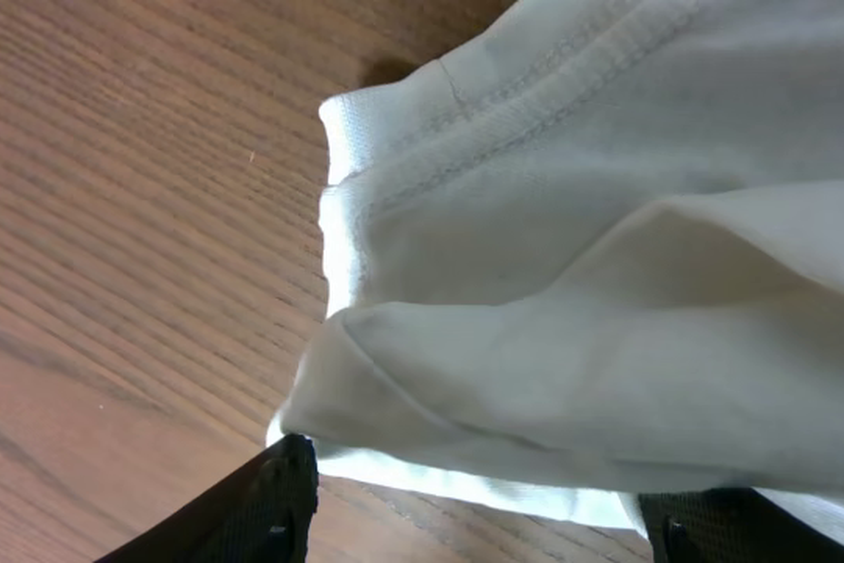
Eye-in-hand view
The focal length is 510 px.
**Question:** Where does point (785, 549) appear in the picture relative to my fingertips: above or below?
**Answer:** below

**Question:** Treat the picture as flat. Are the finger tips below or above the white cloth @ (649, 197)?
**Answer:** below

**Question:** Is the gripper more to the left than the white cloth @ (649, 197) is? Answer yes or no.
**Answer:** yes

